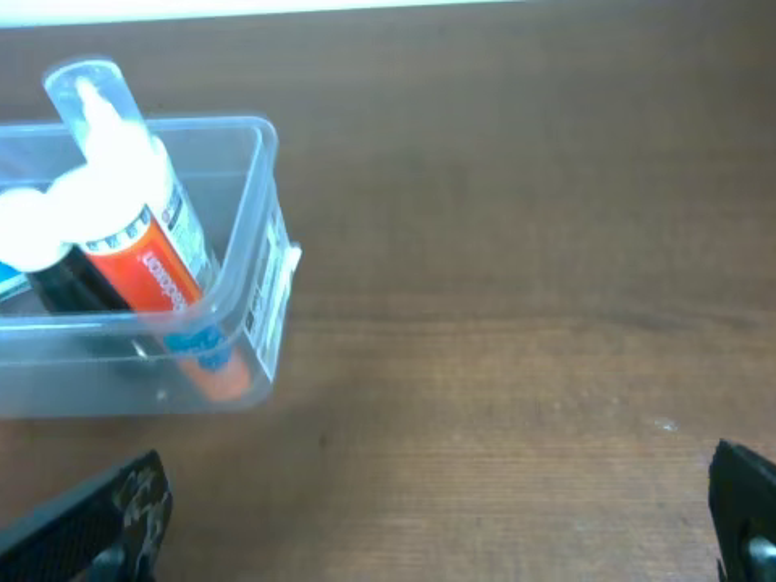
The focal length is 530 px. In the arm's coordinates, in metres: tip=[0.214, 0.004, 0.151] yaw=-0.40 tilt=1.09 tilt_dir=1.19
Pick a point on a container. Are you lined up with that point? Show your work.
Container: at (46, 377)
Going straight down, the gripper lands: below the image
Error right in the image ≈ -0.177 m
Error up in the image ≈ 0.084 m
Image right, in the arm's axes = (cos(yaw), sin(yaw)) = (cos(-0.40), sin(-0.40)) = (0.921, -0.389)
Image up, in the arm's axes = (-sin(yaw), cos(yaw)) = (0.389, 0.921)
Move = error right × image right + error up × image up = -0.177 × (0.921, -0.389) + 0.084 × (0.389, 0.921) = (-0.130, 0.146) m
Target = tip + move = (0.214, 0.004) + (-0.130, 0.146) = (0.084, 0.150) m
Length of the move = √((-0.130)² + 0.146²) = 0.195 m
Lined up (within 0.02 m)? 0.195 ≥ 0.02, so no
